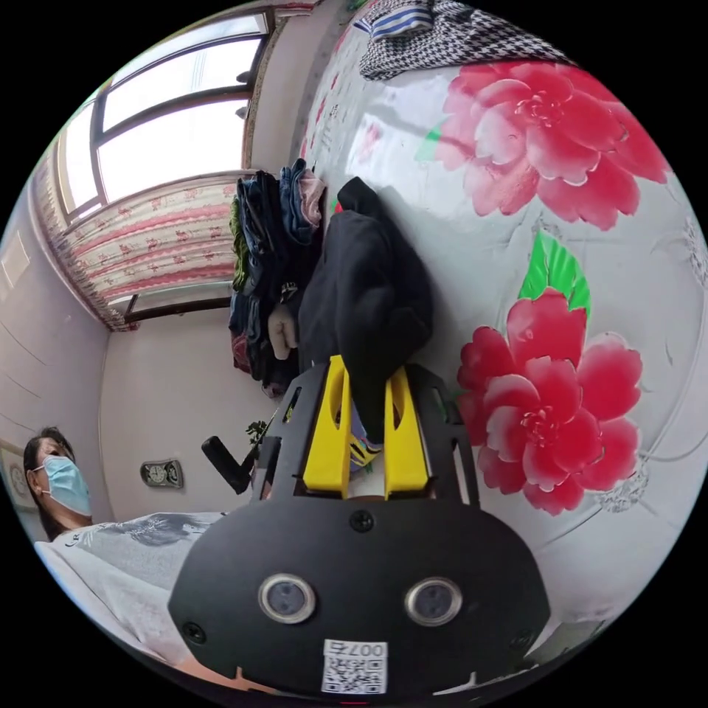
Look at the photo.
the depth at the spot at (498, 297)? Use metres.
Approximately 0.123m.
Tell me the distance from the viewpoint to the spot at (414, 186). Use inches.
Approximately 7.0in.
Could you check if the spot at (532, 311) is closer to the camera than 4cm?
No.
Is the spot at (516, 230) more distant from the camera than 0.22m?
No.
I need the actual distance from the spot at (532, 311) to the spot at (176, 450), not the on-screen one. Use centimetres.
Approximately 267.0cm.
